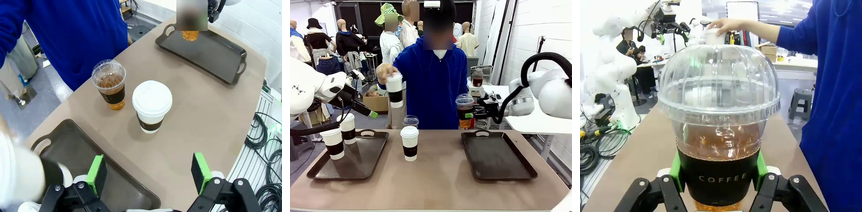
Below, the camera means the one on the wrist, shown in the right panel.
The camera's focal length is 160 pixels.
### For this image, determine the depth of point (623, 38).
Approx. 2.362 meters.

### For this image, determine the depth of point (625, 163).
Approx. 0.409 meters.

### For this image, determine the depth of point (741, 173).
Approx. 0.106 meters.

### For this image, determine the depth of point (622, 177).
Approx. 0.357 meters.

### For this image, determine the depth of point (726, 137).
Approx. 0.094 meters.

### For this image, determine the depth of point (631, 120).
Approx. 0.814 meters.

